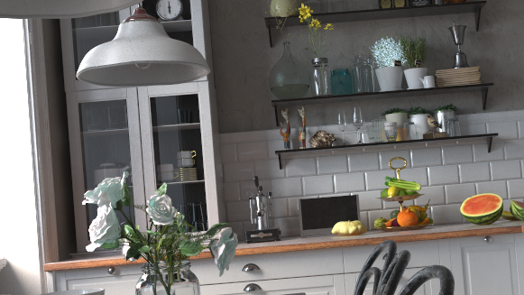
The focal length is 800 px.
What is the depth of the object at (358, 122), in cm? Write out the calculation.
Edges: (354, 106), (362, 143)
Physical span ≈ 22.1 cm
Span in pixels = √((362 - 354)² + (143 - 106)²) = 38 px
Distance from the camera = focal length · physical span / span in pixels = 800 · 22.1 / 38 = 465.3 cm
